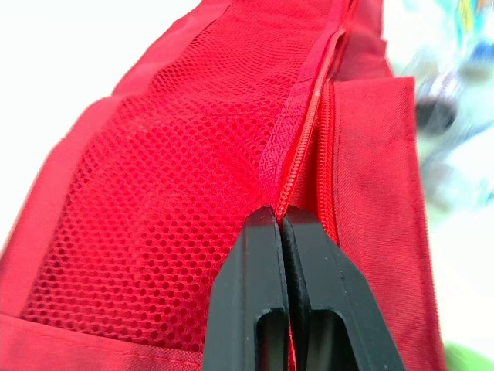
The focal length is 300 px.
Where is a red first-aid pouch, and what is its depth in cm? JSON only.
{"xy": [261, 103], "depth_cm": 13.6}
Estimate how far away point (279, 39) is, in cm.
18.7
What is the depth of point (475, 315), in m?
0.13
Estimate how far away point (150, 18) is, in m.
0.26
